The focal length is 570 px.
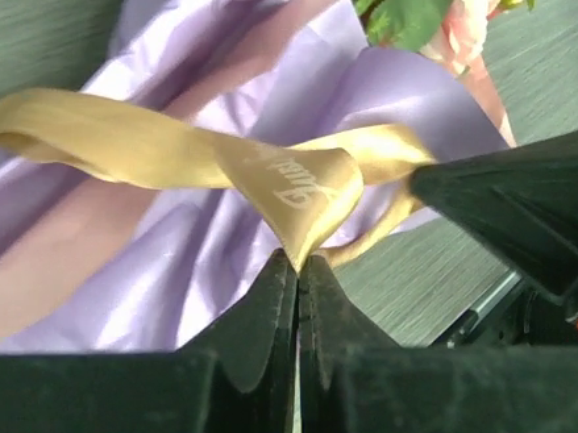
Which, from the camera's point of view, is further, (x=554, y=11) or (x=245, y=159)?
(x=554, y=11)

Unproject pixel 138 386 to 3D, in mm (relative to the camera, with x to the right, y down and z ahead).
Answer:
(-9, 10, 34)

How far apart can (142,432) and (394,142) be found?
0.229 m

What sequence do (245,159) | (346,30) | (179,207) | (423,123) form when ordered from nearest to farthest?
1. (245,159)
2. (179,207)
3. (423,123)
4. (346,30)

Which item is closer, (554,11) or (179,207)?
(179,207)

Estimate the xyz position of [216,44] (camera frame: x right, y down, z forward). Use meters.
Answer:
(-0.030, -0.071, 0.231)

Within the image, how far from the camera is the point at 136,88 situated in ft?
0.666

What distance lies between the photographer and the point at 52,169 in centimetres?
21.4

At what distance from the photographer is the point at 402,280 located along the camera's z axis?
0.388m

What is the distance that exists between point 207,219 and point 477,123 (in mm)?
138

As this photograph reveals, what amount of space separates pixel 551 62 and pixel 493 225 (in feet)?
1.084

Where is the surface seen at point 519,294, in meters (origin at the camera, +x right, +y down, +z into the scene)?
(0.186, 0.062, 0.455)

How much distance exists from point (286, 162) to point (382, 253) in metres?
0.237

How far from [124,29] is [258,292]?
14.1cm

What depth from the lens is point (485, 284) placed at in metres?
0.443

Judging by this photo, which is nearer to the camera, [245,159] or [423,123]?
[245,159]

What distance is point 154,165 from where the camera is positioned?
6.95 inches

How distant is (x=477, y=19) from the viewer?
0.320m

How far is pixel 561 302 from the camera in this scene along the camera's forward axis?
0.757 ft

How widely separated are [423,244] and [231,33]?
0.225 m

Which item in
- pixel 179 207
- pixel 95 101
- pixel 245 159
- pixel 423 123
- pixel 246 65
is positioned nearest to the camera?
pixel 245 159

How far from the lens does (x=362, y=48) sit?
296mm

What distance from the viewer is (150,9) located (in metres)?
0.206
